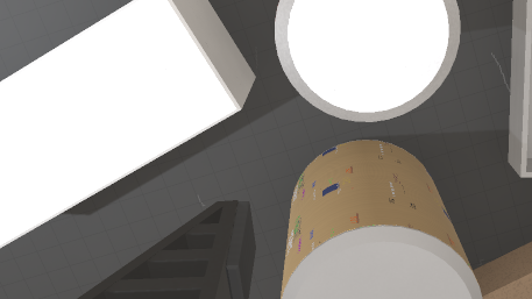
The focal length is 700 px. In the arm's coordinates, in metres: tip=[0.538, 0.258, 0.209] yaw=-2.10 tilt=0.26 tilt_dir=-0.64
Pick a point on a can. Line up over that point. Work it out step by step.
Can: pixel (367, 27)
Where the gripper would land: (358, 58)
Gap right in the image: about -0.003 m
Gap up in the image: about 0.033 m
Image right, in the arm's axes = (cos(yaw), sin(yaw)) = (cos(-2.10), sin(-2.10)) = (-0.505, -0.863)
Image up, in the arm's axes = (-sin(yaw), cos(yaw)) = (0.863, -0.505)
Move = gap right * image right + gap up * image up = -0.003 * (-0.505, -0.863) + 0.033 * (0.863, -0.505) = (0.030, -0.014) m
New position = tip + move = (0.538, 0.258) + (0.030, -0.014) = (0.568, 0.244) m
Distance to move = sqrt(0.030^2 + (-0.014)^2) = 0.033 m
Lined up before moving (within 0.02 m)? 0.033 >= 0.02, so no
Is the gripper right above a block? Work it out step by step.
Block: pixel (93, 113)
Where the gripper would land: (358, 58)
Gap right in the image: about -0.107 m
Gap up in the image: about -0.005 m
Image right, in the arm's axes = (cos(yaw), sin(yaw)) = (cos(-2.10), sin(-2.10)) = (-0.505, -0.863)
Image up, in the arm's axes = (-sin(yaw), cos(yaw)) = (0.863, -0.505)
Move = gap right * image right + gap up * image up = -0.107 * (-0.505, -0.863) + (-0.005) * (0.863, -0.505) = (0.050, 0.095) m
New position = tip + move = (0.538, 0.258) + (0.050, 0.095) = (0.588, 0.353) m
Distance to move = sqrt(0.050^2 + 0.095^2) = 0.107 m
Lined up (within 0.02 m)? 0.107 >= 0.02, so no
